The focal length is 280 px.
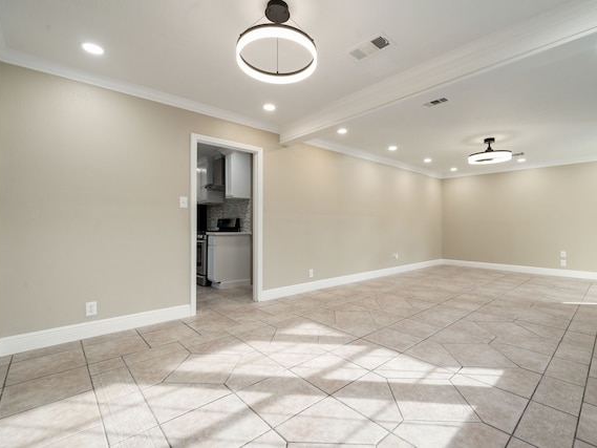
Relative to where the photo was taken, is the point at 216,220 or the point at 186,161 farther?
the point at 216,220

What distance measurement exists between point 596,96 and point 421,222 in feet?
14.8

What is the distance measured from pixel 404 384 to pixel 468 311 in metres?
2.26

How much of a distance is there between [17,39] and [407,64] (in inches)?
131

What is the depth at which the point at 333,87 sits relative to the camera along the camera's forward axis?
308cm

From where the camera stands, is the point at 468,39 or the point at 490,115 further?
the point at 490,115

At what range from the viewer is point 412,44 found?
2308 millimetres

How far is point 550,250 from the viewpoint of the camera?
6146 mm

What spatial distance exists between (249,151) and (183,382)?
3026mm

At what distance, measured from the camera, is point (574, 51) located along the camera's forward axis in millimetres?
1970

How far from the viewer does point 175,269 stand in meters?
3.41

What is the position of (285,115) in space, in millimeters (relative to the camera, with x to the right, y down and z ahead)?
(-165, -1507, 3897)

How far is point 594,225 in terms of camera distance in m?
5.58

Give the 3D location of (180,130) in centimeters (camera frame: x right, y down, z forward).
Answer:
(-141, -113, 345)

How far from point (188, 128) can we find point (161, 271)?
1751 millimetres

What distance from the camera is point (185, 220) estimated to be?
137 inches

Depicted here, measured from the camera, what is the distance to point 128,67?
2.76 meters

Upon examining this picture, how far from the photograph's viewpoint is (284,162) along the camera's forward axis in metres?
4.47

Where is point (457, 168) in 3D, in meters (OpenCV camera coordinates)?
(4.18, -1.46, 7.09)

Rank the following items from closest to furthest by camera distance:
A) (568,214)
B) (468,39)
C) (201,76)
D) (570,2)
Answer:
(570,2) < (468,39) < (201,76) < (568,214)

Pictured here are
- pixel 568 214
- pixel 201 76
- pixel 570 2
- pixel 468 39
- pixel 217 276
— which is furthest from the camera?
pixel 568 214

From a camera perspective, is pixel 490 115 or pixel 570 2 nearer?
pixel 570 2

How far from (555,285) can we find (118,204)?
722cm
